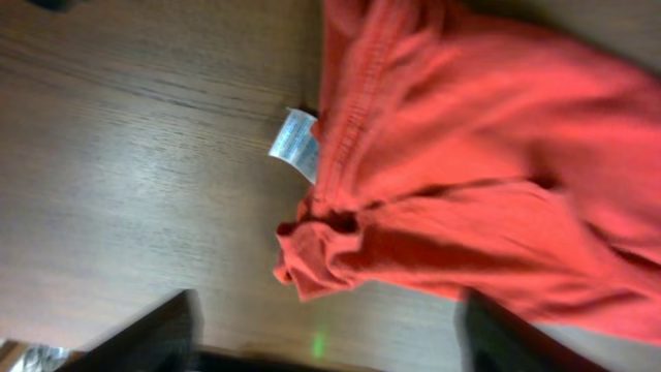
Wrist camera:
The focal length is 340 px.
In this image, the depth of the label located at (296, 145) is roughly 212 mm.
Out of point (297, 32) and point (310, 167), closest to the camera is point (297, 32).
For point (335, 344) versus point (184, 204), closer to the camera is point (184, 204).
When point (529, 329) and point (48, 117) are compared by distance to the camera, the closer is point (529, 329).
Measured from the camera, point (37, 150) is 236 mm away.
